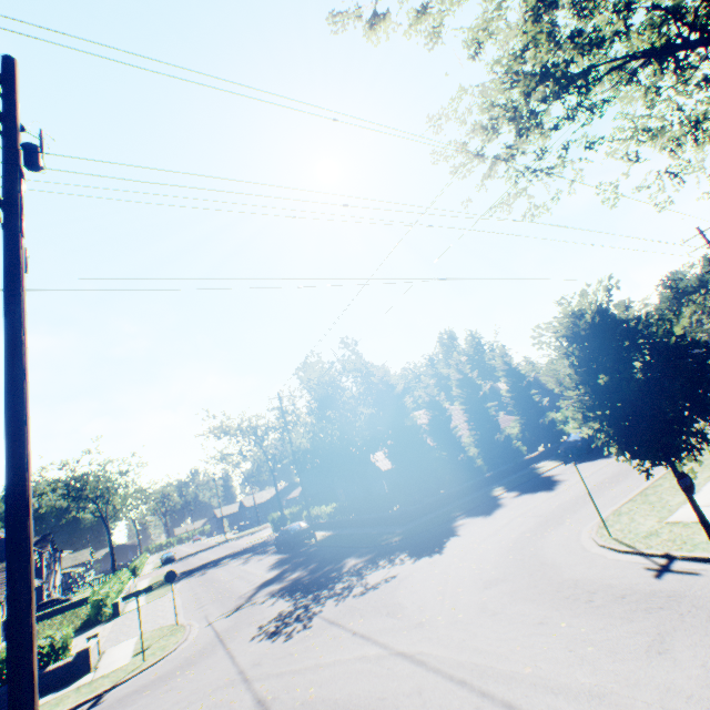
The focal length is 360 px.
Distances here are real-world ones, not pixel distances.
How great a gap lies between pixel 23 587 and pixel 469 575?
10.8m

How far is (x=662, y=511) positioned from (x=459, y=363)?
21.4 meters

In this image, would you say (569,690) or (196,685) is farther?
(196,685)

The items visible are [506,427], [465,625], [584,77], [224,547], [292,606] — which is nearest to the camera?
[465,625]

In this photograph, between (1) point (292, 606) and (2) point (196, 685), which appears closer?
(2) point (196, 685)

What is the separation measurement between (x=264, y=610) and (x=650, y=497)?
48.4 ft

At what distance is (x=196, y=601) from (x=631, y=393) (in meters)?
23.4

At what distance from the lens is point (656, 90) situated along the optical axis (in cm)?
1545

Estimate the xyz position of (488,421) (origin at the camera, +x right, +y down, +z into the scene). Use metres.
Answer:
(11.28, 5.57, 29.95)

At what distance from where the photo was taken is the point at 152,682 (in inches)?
421

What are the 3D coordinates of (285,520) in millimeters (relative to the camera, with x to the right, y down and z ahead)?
(-9338, 22337, 47812)

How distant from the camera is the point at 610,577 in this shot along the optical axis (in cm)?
794

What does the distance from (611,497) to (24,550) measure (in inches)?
673

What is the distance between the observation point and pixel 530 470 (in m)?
26.0

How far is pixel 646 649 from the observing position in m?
5.54

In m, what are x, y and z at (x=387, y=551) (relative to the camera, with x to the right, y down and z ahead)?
(1.55, 9.35, 16.86)

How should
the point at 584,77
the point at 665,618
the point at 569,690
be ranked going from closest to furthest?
the point at 569,690, the point at 665,618, the point at 584,77

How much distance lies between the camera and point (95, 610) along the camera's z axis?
23.6 metres

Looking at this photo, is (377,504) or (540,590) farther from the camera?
(377,504)

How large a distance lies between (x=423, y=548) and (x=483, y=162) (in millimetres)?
19299

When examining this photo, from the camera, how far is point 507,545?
12.2 metres

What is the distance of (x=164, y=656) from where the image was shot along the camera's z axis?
41.3 ft

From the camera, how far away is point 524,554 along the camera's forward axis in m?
11.0
